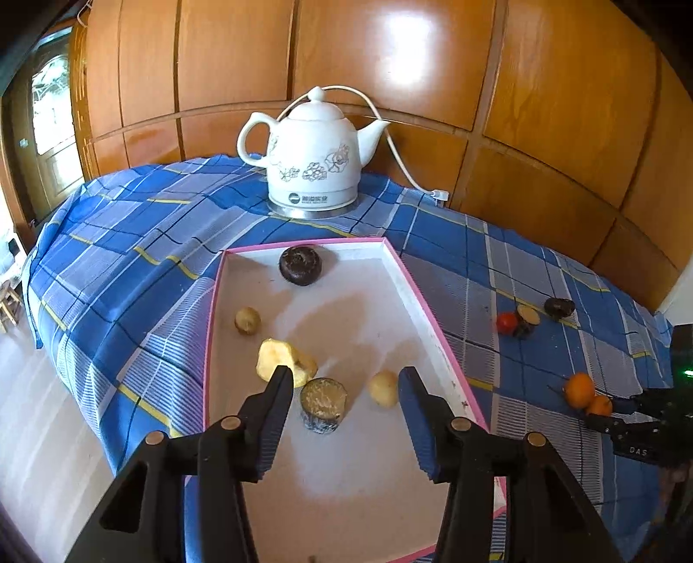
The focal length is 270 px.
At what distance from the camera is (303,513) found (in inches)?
5.26

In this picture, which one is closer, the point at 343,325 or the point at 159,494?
the point at 159,494

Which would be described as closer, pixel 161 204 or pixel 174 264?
pixel 174 264

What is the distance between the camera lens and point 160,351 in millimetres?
201

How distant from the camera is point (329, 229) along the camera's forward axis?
361 millimetres

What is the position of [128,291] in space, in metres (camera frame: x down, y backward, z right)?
(-0.014, -0.250, -0.268)

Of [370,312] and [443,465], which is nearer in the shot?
[443,465]

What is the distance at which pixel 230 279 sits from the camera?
10.54 inches

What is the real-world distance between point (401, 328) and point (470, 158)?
393 mm

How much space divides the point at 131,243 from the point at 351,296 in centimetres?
37.3

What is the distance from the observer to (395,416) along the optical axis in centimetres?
19.0

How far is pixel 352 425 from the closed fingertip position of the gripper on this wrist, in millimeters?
78

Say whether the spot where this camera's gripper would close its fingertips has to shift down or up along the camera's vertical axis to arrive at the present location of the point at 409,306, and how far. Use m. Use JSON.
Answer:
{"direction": "up", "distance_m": 0.030}

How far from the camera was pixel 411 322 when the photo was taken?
0.839ft

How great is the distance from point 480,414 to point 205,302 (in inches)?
10.21

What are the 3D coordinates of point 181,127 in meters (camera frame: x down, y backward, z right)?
(-0.503, -0.539, -0.470)

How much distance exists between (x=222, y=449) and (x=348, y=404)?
0.473 feet

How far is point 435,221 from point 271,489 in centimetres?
43.3

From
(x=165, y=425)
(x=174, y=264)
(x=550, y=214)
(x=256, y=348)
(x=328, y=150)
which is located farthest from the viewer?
(x=550, y=214)

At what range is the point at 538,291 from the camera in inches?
13.16

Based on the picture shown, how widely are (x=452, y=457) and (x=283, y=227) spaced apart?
1.158 feet

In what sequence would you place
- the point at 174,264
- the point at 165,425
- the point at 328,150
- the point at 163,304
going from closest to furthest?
the point at 165,425 → the point at 163,304 → the point at 174,264 → the point at 328,150

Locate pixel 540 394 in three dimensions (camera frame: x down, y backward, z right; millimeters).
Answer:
(98, -213, 207)

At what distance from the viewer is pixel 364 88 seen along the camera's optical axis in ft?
1.267

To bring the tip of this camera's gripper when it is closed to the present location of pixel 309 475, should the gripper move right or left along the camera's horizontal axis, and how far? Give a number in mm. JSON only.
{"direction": "left", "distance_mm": 24}

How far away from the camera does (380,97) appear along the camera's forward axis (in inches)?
15.36

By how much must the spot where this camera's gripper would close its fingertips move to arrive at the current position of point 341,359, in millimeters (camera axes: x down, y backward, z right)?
(14, -92, -3)
